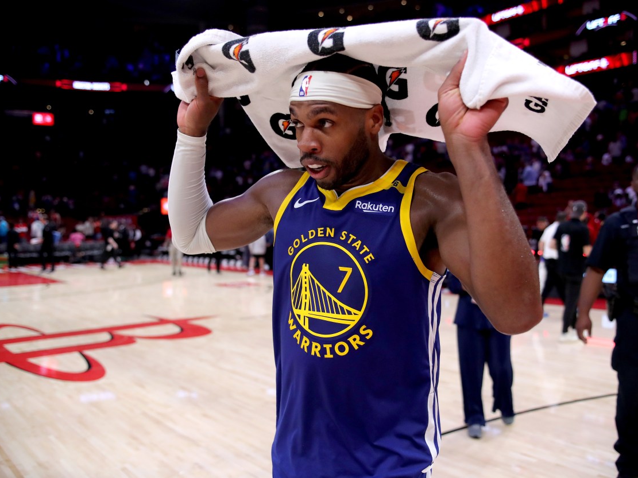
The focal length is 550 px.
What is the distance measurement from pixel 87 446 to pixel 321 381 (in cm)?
326

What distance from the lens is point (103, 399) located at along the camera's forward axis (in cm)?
487

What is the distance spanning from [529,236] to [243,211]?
11.2 m

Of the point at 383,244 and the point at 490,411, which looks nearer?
the point at 383,244

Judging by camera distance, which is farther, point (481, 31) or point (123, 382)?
point (123, 382)

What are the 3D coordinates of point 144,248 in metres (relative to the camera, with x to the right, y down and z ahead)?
(-7.25, 0.38, 22.84)

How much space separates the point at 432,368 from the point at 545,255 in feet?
23.3

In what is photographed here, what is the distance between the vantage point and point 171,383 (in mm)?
5385

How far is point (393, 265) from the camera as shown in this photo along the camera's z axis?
4.22ft

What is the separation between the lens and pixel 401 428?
129 centimetres

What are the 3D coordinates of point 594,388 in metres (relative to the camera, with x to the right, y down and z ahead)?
(2.63, 1.43, 5.20)

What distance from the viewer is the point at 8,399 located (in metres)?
4.85

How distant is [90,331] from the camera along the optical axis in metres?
7.73

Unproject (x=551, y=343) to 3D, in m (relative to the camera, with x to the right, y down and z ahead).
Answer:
(3.03, 1.36, 7.09)

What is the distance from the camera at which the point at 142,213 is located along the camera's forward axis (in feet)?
82.1

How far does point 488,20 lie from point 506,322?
2085cm

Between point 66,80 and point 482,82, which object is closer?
point 482,82

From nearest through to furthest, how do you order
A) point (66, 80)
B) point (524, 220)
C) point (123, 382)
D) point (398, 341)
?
1. point (398, 341)
2. point (123, 382)
3. point (524, 220)
4. point (66, 80)

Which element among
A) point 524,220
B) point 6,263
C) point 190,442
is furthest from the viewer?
point 6,263

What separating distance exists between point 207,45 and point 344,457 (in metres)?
1.12

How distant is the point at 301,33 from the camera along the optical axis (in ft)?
4.35

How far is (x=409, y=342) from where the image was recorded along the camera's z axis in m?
1.31

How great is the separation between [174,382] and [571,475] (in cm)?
359
